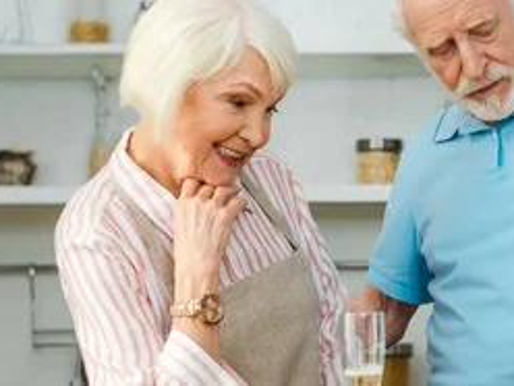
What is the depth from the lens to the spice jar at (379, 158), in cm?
500.8
